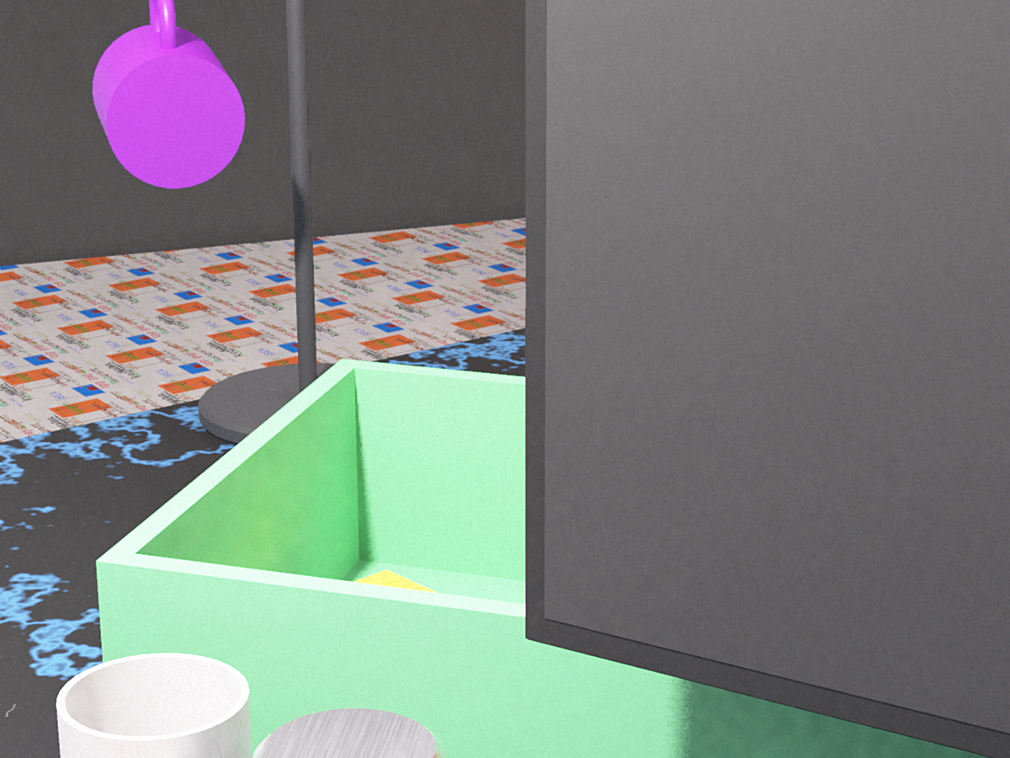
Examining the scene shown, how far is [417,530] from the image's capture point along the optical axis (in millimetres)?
1269

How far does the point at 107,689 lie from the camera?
952 millimetres

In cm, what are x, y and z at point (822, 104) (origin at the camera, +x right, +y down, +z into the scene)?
(10.7, -9.2, 74.7)

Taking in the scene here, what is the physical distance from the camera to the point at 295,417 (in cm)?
117.1

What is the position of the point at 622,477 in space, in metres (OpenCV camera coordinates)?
(0.044, 0.037, 0.830)

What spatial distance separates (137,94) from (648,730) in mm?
567

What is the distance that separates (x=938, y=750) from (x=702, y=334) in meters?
0.221

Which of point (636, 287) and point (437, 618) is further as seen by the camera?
point (437, 618)

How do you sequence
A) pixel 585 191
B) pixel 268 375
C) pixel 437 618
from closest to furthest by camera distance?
pixel 585 191
pixel 437 618
pixel 268 375

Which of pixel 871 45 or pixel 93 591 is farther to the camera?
pixel 93 591

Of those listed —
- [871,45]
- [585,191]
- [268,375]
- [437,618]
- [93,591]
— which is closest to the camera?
[871,45]

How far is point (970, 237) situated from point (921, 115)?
4.3 centimetres

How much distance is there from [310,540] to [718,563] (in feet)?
1.415

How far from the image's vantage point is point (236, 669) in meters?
0.945

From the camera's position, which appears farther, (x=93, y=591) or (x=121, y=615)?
(x=93, y=591)

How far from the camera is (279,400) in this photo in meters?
1.517

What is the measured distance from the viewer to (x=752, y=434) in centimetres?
79.6

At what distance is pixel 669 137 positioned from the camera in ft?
2.559

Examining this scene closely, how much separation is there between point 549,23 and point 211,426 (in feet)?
2.436

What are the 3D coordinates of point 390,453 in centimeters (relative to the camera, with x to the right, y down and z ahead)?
(-6.4, 4.2, 125.9)

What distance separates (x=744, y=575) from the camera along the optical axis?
814mm

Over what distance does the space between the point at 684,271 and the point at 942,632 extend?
15.6 cm

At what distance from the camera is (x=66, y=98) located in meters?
4.036
